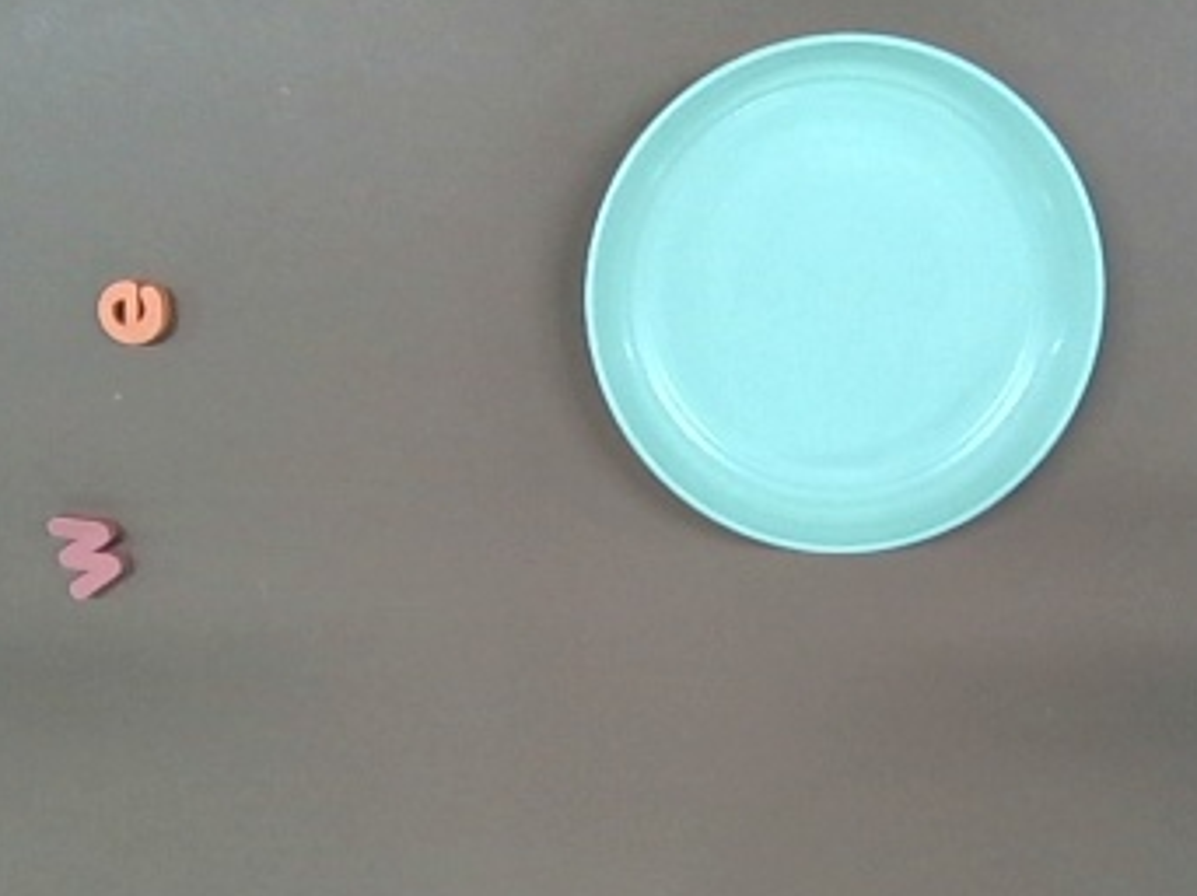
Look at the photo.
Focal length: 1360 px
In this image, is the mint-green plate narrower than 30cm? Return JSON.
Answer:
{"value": true}
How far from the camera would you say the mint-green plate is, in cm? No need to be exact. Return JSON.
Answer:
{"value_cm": 54}
